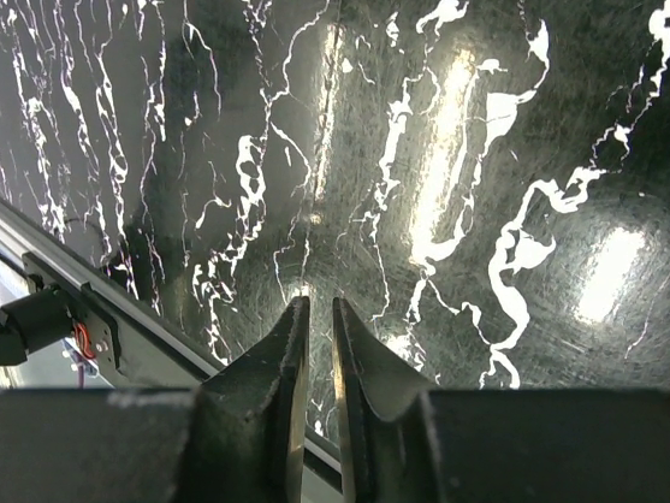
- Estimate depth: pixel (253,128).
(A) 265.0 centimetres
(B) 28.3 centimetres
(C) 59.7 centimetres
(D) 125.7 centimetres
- (B)
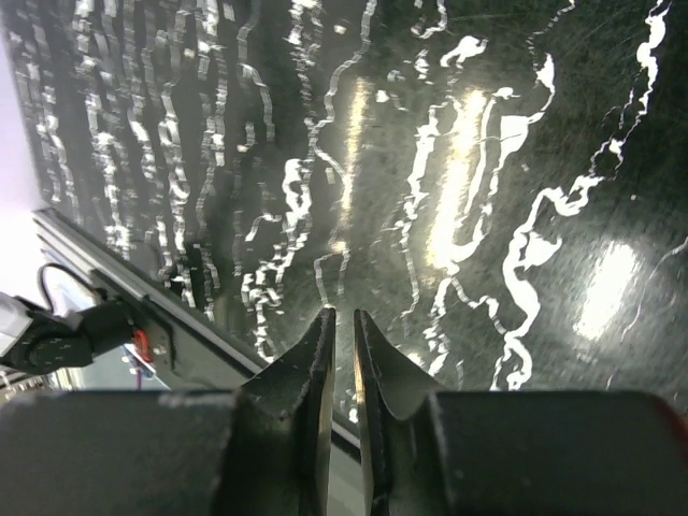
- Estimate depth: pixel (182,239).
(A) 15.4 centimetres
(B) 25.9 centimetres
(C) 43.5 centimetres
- (C)
